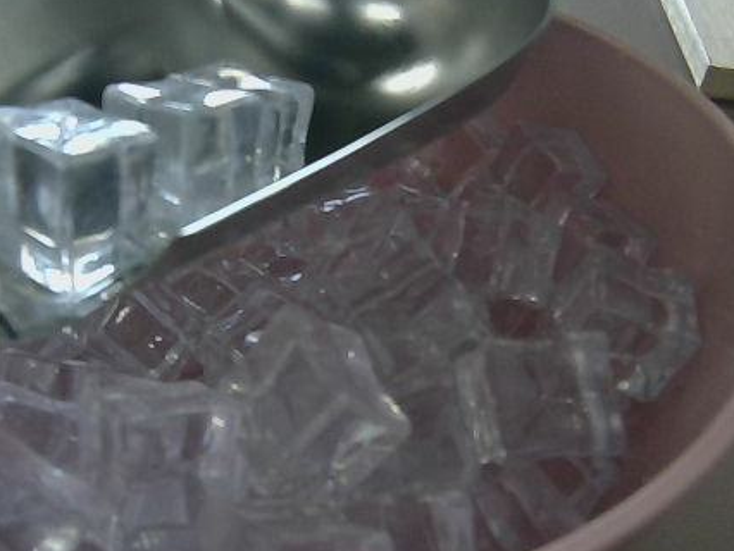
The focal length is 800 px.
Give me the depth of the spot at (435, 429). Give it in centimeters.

17.0 cm or so.

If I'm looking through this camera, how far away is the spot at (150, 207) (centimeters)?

Roughly 15.7 cm from the viewpoint.

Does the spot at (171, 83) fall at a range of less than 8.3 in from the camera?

Yes.

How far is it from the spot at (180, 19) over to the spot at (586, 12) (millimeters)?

Looks like 309 mm.

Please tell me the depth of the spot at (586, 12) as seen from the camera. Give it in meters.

The camera is 0.453 m from the spot at (586, 12).

